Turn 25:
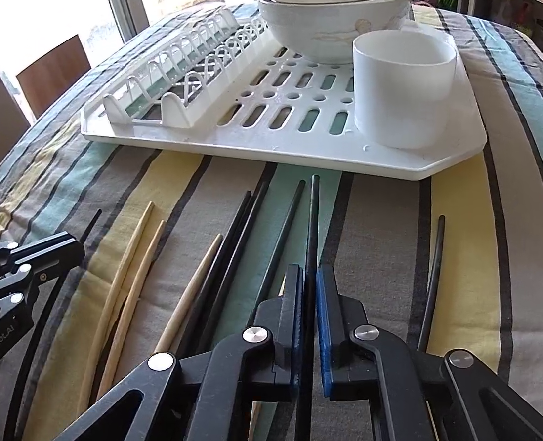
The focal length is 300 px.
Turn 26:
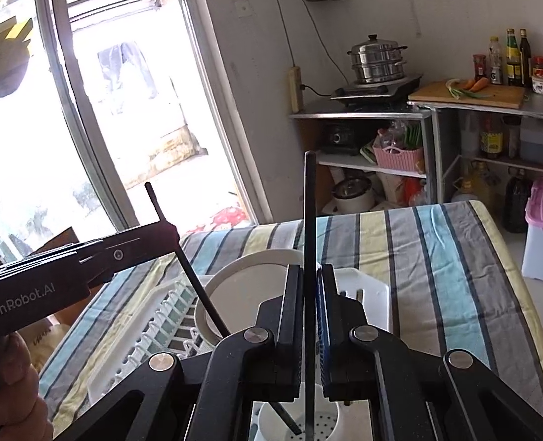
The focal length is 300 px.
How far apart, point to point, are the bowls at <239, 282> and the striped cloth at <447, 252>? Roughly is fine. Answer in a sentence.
The distance separating the bowls at <239, 282> and the striped cloth at <447, 252> is roughly 296 millimetres.
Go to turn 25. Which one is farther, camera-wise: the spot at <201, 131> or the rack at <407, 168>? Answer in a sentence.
Of the pair the spot at <201, 131> and the rack at <407, 168>, the one farther out is the spot at <201, 131>.
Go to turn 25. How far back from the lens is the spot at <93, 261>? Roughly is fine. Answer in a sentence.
The depth of the spot at <93, 261> is 186 millimetres.
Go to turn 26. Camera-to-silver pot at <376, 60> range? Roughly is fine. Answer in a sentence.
Measured from the camera, the silver pot at <376, 60> is 1153 millimetres away.
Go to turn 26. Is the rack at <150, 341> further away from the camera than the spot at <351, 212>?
No
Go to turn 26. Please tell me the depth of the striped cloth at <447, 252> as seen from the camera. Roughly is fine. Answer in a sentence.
The striped cloth at <447, 252> appears at a camera distance of 390 millimetres.
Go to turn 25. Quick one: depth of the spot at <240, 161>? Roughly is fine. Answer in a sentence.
The spot at <240, 161> is at a depth of 218 millimetres.
